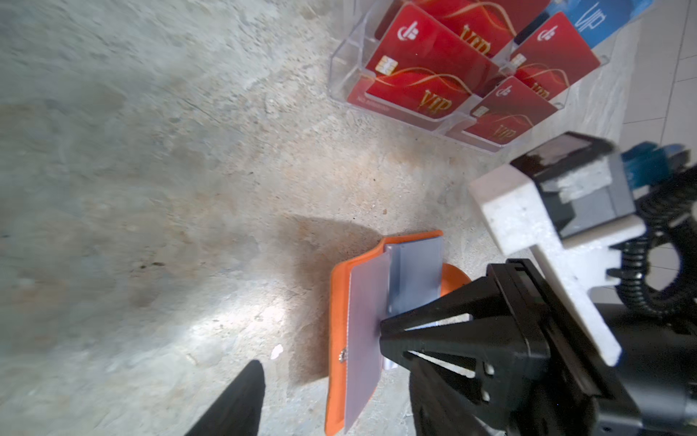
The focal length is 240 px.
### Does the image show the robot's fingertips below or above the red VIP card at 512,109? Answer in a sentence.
In the image, the robot's fingertips are below the red VIP card at 512,109.

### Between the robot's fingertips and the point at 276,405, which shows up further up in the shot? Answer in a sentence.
The robot's fingertips are further up in the shot.

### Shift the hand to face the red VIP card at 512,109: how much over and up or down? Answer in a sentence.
The horizontal and vertical correction to target the red VIP card at 512,109 is 14.4 cm to the right and 8.3 cm up.

